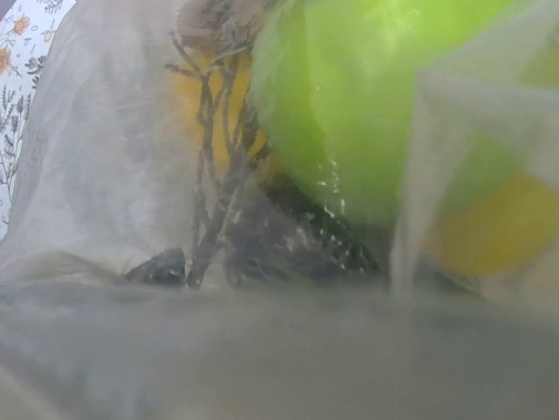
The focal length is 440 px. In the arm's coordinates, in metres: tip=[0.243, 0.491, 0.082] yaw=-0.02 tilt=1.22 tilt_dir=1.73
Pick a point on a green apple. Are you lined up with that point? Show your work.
Green apple: at (387, 1)
Where the gripper would land if lowered vertically: (337, 278)
Offset right in the image: about 0.047 m
Offset up in the image: about 0.071 m
Image right, in the arm's axes = (cos(yaw), sin(yaw)) = (cos(-0.02), sin(-0.02)) = (1.000, -0.020)
Image up, in the arm's axes = (-sin(yaw), cos(yaw)) = (0.020, 1.000)
Move = offset right * image right + offset up * image up = 0.047 * (1.000, -0.020) + 0.071 * (0.020, 1.000) = (0.048, 0.070) m
Target = tip + move = (0.243, 0.491) + (0.048, 0.070) = (0.291, 0.561) m
Length of the move = sqrt(0.048^2 + 0.070^2) = 0.085 m
Lined up (within 0.02 m)? 0.085 >= 0.02, so no
